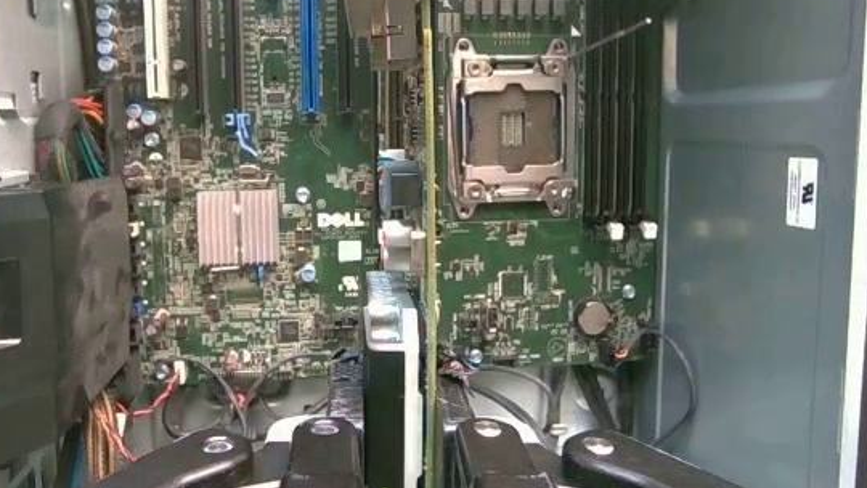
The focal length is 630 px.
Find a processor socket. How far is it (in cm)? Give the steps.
Location: (511, 103)
Edge pixels: (512, 56), (512, 201)
Size in pixels = 201 - 56 = 145 px
Physical size ≈ 8.3 cm
Depth = focal length * physical size / size in pixels = 630 * 8.3 / 145 = 36.1 cm
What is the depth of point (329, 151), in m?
0.358
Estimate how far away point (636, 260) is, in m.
0.381
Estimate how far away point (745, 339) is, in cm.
30.8
